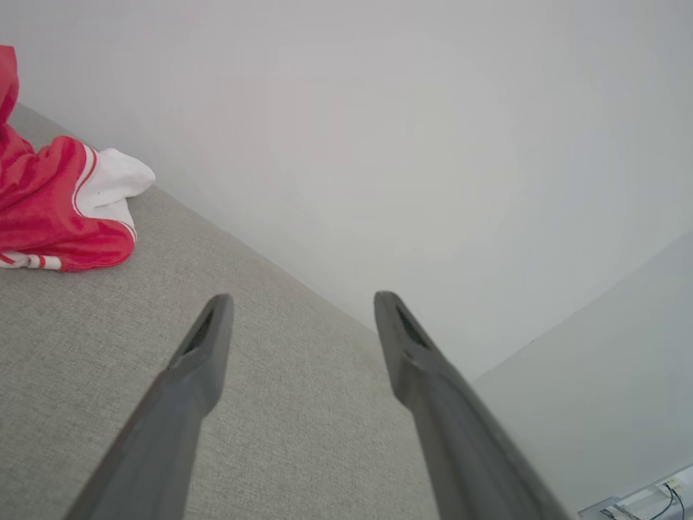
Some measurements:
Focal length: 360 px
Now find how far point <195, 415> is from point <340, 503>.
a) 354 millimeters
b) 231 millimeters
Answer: b
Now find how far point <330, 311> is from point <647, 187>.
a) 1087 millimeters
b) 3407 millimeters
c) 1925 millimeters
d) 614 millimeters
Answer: d
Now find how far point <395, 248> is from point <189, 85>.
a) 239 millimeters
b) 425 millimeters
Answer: b
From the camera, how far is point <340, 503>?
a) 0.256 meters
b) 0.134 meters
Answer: a
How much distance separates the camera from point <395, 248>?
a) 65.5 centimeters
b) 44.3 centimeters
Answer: a
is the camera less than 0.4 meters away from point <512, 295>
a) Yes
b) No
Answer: b
